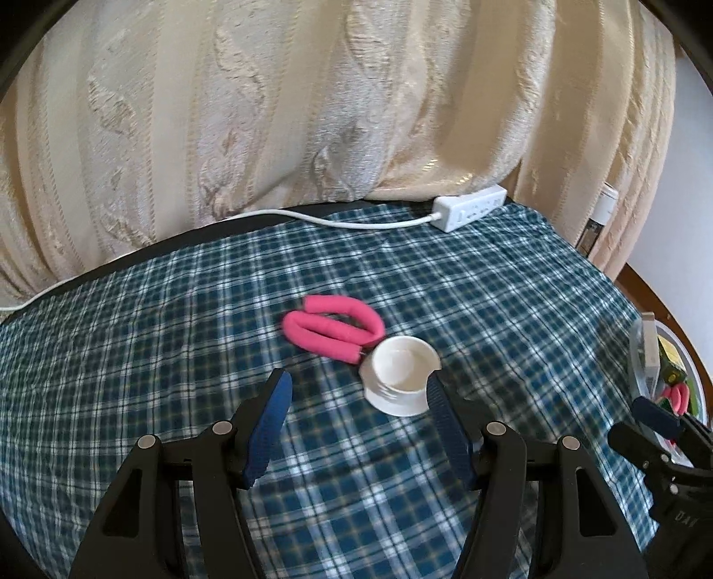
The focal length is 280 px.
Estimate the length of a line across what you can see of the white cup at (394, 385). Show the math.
True span ≈ 6.1 cm
Endpoints: (386, 414), (409, 336)
Span in the image = √((409 - 386)² + (414 - 336)²) = 81 px
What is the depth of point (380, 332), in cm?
21.8
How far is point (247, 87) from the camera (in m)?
0.23
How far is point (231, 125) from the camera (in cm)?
25.7
